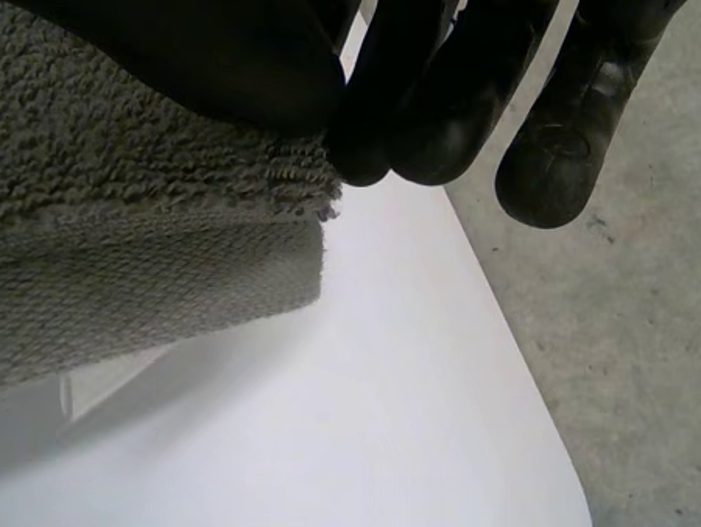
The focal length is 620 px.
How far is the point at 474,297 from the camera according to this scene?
0.50 m

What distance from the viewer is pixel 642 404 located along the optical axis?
0.53 meters

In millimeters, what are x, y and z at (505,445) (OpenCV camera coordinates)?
(107, 125, 430)

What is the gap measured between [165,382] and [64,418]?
36 mm

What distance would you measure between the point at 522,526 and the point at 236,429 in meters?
0.27

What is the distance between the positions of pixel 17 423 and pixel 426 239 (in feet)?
1.11

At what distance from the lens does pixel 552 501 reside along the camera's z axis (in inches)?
18.60

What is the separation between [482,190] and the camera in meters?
0.55

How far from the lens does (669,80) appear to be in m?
0.47

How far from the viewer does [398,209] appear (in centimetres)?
42.7

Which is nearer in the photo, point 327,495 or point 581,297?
point 327,495

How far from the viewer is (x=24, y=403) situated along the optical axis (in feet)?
0.49

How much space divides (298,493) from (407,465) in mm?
89

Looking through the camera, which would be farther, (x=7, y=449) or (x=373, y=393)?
(x=373, y=393)

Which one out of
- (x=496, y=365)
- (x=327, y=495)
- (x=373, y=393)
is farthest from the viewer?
(x=496, y=365)

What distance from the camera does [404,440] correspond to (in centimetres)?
30.6

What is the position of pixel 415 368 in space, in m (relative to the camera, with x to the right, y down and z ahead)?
(0.036, 0.059, 0.349)

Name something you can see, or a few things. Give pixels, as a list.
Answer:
- towel (44, 222)
